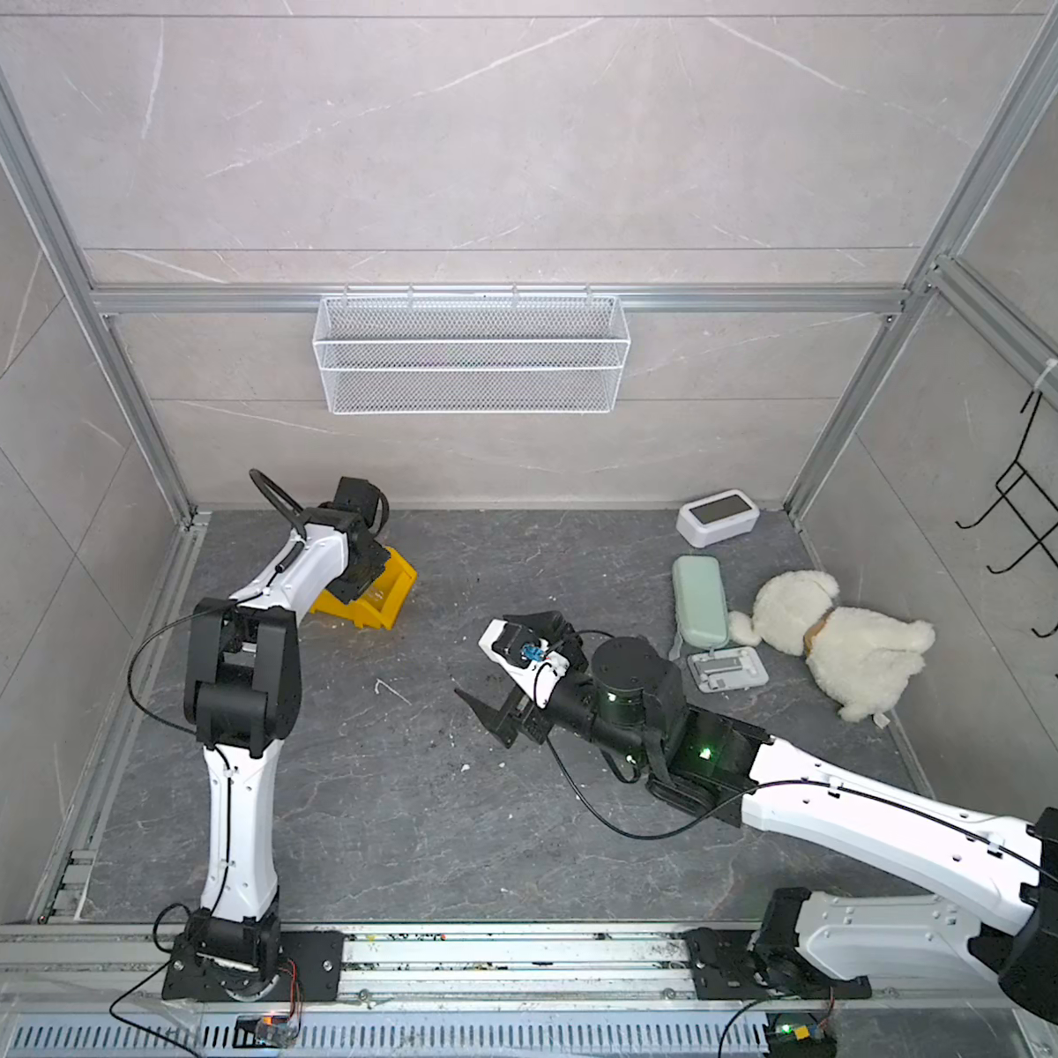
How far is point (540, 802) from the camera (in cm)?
87.9
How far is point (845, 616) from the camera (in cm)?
95.3
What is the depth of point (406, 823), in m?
0.861
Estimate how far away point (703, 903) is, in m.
0.800
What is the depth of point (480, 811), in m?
0.871
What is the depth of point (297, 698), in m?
0.632
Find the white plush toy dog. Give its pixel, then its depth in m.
(863, 659), 0.919 m
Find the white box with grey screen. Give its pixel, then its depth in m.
(713, 517), 1.162 m
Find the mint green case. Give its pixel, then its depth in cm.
(701, 597), 106.2 cm
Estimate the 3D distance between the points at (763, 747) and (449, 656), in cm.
56.7
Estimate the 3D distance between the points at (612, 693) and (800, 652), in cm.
62.3
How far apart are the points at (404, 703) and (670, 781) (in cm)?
51.1
